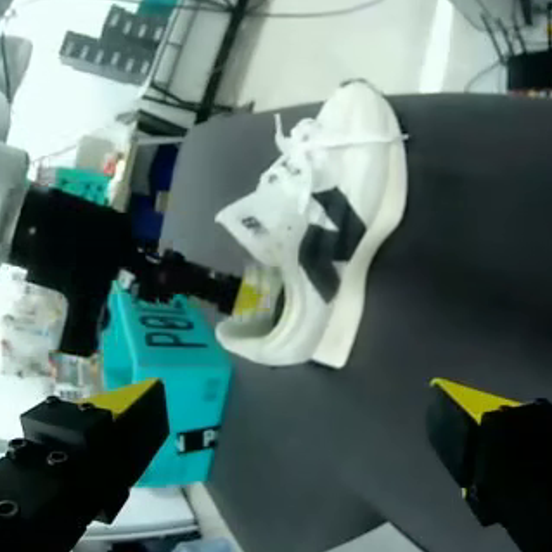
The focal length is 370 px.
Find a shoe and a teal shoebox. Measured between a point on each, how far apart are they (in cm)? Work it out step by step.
Shoe: pixel (326, 205), depth ≈ 31.6 cm
Teal shoebox: pixel (149, 341), depth ≈ 52.6 cm
Gap in the image plane ≈ 31.6 cm
Depth gap = 52.6 - 31.6 = 21.0 cm
Straight-line distance = √(gap in the image plane² + depth gap²) = √(31.6² + 21.0²) = 37.9 cm
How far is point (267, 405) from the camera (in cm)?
45.9
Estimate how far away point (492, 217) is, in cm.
25.2
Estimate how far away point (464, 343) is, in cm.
25.6
